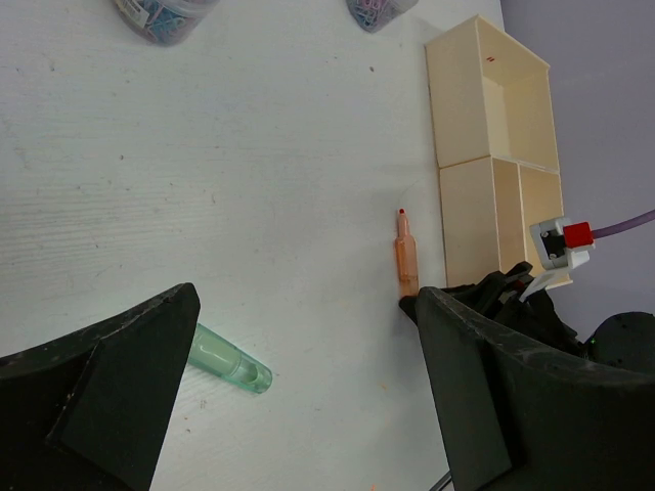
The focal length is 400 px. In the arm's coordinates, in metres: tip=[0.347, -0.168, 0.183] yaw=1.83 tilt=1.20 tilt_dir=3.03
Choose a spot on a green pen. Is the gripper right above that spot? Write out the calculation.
Green pen: pixel (215, 355)
Going straight down, the gripper lands at: (149, 304)
Offset right in the image ≈ 0.045 m
Offset up in the image ≈ -0.035 m
Image right, in the arm's axes = (cos(yaw), sin(yaw)) = (cos(1.83), sin(1.83)) = (-0.256, 0.967)
Image up, in the arm's axes = (-sin(yaw), cos(yaw)) = (-0.967, -0.256)
Move = offset right * image right + offset up * image up = 0.045 * (-0.256, 0.967) + (-0.035) * (-0.967, -0.256) = (0.022, 0.052) m
Goal = tip + move = (0.347, -0.168) + (0.022, 0.052) = (0.369, -0.116) m
Length of the move = sqrt(0.022^2 + 0.052^2) = 0.056 m
Lined up (within 0.02 m)? 0.056 >= 0.02, so no
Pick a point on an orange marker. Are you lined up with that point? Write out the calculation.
Orange marker: pixel (405, 244)
Going straight down, the gripper lands at: (149, 304)
Offset right in the image ≈ 0.265 m
Offset up in the image ≈ 0.070 m
Image right, in the arm's axes = (cos(yaw), sin(yaw)) = (cos(1.83), sin(1.83)) = (-0.256, 0.967)
Image up, in the arm's axes = (-sin(yaw), cos(yaw)) = (-0.967, -0.256)
Move = offset right * image right + offset up * image up = 0.265 * (-0.256, 0.967) + 0.070 * (-0.967, -0.256) = (-0.136, 0.238) m
Goal = tip + move = (0.347, -0.168) + (-0.136, 0.238) = (0.211, 0.070) m
Length of the move = sqrt((-0.136)^2 + 0.238^2) = 0.274 m
Lined up (within 0.02 m)? 0.274 >= 0.02, so no
